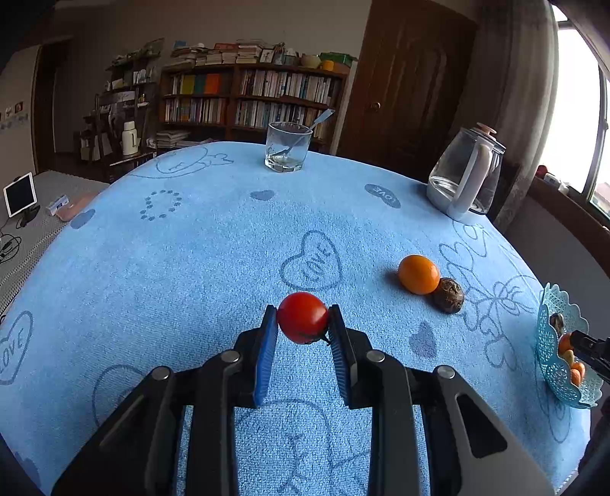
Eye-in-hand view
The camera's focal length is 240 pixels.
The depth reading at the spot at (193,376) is 7.1 centimetres.
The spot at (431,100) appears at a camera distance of 129.3 centimetres.
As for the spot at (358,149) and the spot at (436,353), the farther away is the spot at (358,149).
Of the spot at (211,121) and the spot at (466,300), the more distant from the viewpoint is the spot at (211,121).
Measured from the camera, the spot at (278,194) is 30.1 centimetres away.
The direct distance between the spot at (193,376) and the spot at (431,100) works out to 197.3 centimetres.
